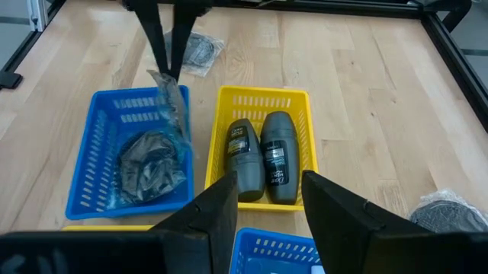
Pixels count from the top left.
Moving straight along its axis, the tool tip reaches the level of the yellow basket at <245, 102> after 22.2 centimeters.
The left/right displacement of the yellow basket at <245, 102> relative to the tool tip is 1.2 centimeters to the left.
